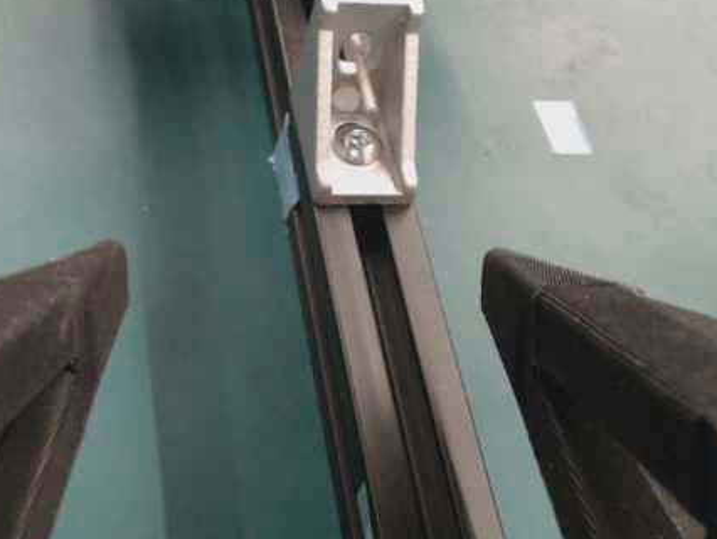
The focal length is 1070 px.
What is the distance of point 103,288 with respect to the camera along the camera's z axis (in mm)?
151

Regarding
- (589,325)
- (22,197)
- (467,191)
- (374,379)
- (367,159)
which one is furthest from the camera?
(467,191)

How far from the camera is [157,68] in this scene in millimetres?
256

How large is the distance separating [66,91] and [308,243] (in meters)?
0.085

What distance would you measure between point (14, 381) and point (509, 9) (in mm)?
213

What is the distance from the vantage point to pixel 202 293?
22.2cm

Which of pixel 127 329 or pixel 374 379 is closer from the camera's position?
pixel 374 379

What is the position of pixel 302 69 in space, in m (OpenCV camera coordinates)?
(-0.010, -0.037, 0.198)

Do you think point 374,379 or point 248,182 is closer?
point 374,379

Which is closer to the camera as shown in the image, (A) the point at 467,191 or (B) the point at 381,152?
(B) the point at 381,152

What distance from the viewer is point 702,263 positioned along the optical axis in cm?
25.6

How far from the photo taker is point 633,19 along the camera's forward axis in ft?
0.999

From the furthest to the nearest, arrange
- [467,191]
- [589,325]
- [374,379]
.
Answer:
[467,191] > [374,379] > [589,325]

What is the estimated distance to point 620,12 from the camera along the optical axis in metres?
0.305

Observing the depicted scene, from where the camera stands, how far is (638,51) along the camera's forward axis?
297mm

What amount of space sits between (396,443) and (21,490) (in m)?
0.063

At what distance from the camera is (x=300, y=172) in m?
0.202

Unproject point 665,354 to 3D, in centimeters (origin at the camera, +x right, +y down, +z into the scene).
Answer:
(3.1, 0.9, 11.1)

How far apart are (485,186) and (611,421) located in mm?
144

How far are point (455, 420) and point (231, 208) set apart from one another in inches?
3.38

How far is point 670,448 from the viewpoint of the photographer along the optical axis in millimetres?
101

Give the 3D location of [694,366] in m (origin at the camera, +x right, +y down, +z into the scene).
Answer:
(0.033, 0.009, 0.108)

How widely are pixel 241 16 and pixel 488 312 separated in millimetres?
140
